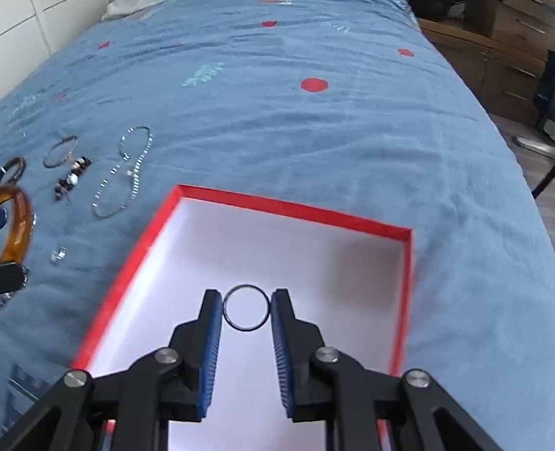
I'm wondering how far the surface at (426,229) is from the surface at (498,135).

Around 11.9 inches.

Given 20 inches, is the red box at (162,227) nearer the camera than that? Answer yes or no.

Yes.

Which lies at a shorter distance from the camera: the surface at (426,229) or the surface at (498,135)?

The surface at (426,229).

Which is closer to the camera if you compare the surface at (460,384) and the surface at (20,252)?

The surface at (20,252).

